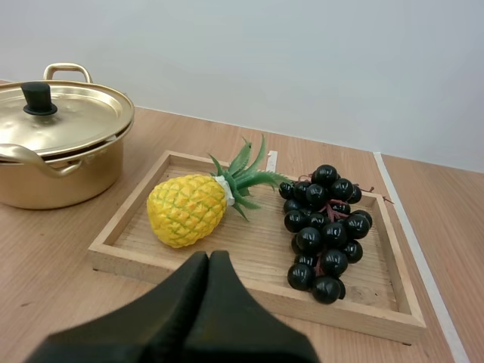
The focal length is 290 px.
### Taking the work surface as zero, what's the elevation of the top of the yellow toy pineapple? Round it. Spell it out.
seven centimetres

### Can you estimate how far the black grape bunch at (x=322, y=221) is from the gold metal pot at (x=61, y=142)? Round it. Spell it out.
twenty-four centimetres

